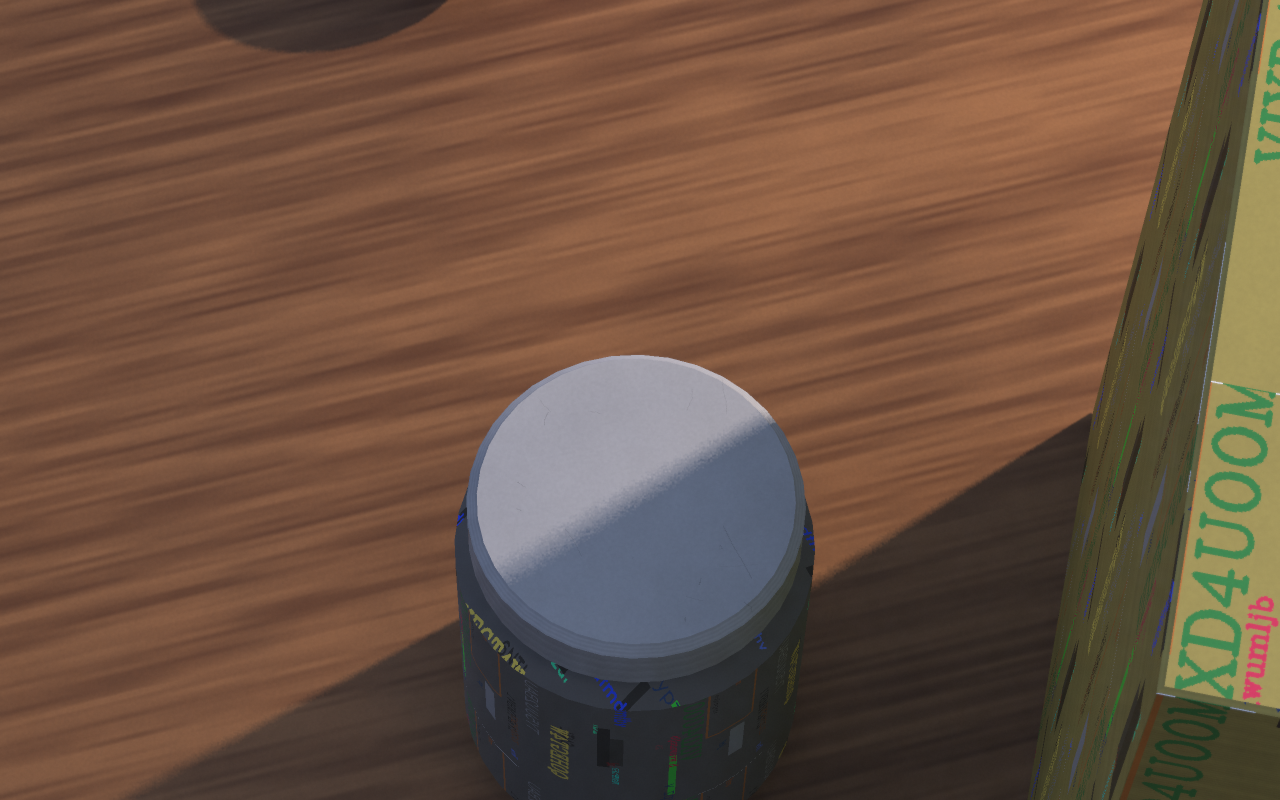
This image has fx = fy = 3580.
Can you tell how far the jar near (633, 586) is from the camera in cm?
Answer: ~66.5 cm.
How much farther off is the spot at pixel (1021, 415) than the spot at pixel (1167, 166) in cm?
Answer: ~12.5 cm.
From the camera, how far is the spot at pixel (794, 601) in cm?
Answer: ~68.4 cm.
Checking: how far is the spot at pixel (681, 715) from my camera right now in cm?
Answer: ~68.0 cm.
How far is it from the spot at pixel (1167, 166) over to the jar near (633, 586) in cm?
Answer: ~12.6 cm.
